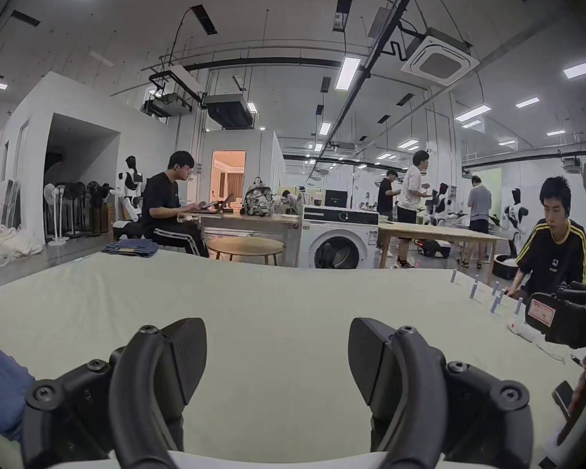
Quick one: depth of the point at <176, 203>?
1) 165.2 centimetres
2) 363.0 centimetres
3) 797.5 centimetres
1
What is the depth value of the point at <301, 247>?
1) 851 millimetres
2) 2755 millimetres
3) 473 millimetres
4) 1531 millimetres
4
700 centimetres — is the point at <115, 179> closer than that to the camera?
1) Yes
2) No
1
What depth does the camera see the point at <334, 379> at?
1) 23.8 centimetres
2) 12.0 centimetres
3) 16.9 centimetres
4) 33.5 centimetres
4
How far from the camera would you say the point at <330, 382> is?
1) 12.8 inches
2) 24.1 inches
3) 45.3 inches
1
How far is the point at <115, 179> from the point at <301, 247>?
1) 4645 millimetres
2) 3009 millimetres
1
